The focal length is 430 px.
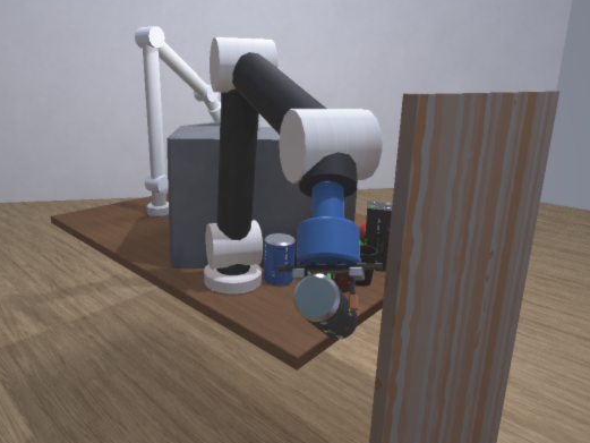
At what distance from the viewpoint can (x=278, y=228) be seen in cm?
110.9

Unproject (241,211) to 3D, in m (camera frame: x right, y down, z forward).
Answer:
(-0.119, -0.023, 0.946)

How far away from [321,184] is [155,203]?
105.1cm

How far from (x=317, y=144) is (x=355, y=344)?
175.5cm

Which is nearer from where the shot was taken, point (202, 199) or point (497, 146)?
point (497, 146)

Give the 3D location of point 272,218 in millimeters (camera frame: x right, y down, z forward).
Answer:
(-60, -9, 1098)

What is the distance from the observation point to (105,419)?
1588mm

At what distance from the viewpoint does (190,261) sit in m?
1.10

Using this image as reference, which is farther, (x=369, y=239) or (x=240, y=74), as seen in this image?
(x=369, y=239)

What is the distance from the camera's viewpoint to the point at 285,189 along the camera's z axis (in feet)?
3.54

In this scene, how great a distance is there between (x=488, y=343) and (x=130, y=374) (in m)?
1.41

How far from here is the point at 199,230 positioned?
1080 mm

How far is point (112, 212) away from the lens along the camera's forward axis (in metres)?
1.52

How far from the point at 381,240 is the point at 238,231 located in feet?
1.27

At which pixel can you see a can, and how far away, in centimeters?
(279, 256), 102.1 centimeters

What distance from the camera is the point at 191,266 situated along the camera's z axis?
1108mm

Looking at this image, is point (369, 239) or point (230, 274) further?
point (369, 239)

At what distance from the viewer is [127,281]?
261.9cm
